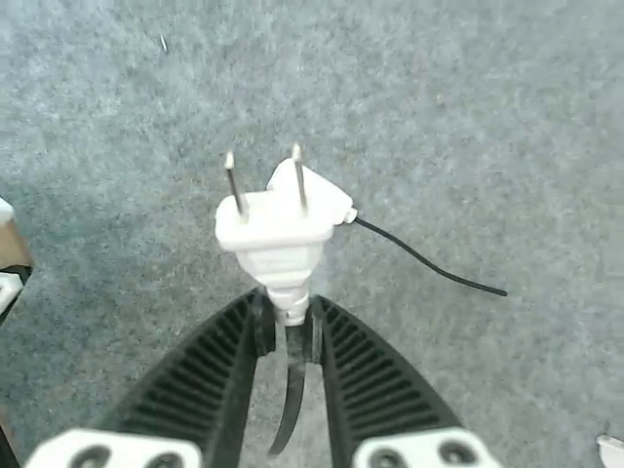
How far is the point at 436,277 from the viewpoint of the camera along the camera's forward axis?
0.31 m

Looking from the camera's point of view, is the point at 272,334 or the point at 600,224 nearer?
the point at 272,334

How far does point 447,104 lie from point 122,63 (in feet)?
0.68

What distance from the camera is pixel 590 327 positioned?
0.34 meters

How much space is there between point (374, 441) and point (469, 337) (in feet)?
0.85

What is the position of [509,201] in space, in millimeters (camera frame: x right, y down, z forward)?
(134, -24, 316)

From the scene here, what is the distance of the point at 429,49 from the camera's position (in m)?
0.30

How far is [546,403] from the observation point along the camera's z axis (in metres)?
0.33

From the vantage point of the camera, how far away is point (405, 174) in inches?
11.79

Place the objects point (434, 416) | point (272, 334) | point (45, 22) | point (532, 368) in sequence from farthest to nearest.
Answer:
point (532, 368) > point (45, 22) > point (272, 334) > point (434, 416)

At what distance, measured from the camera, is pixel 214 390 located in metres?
0.09

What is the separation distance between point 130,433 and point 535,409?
33.1 centimetres

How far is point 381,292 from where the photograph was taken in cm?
30.0

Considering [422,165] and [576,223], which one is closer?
[422,165]

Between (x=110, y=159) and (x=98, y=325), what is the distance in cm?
10.0

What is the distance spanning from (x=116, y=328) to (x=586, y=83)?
1.194ft

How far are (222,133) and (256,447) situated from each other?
0.669 feet

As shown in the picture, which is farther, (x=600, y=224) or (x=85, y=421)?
(x=600, y=224)

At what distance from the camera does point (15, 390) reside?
25.9 cm

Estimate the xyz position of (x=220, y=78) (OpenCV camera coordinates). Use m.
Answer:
(-0.063, -0.096, 0.273)

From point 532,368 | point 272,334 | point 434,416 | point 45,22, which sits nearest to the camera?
point 434,416

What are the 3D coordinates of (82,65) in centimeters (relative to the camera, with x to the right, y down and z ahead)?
(-14.0, -9.8, 25.7)

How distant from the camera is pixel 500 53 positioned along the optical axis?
30.8 centimetres
